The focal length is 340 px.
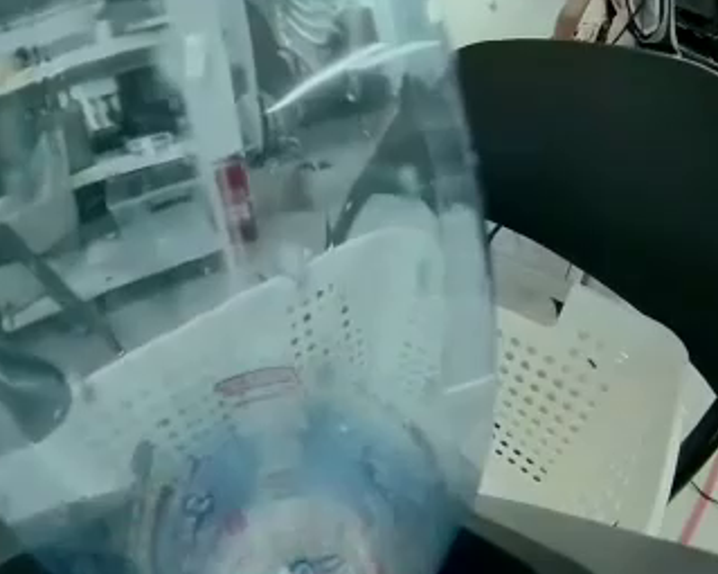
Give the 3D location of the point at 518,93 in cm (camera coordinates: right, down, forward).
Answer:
(15.0, -17.6, 29.1)

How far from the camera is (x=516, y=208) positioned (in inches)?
11.74

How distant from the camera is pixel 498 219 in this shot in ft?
1.034

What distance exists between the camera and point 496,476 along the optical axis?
1.056 feet

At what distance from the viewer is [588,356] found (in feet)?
0.758

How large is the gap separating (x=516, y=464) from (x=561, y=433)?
0.224ft

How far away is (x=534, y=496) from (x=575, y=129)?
0.328 metres

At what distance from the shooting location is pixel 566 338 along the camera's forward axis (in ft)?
0.791

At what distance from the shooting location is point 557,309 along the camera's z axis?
0.241m

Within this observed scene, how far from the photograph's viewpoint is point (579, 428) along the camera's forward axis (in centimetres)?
24.7

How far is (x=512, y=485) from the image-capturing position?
1.017 ft

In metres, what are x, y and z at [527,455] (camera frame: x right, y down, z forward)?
(0.165, 0.154, 0.294)

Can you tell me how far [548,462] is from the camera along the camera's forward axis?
27.8 cm

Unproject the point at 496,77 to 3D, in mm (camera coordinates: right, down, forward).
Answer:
(138, -201, 307)

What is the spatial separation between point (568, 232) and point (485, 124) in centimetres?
13.0
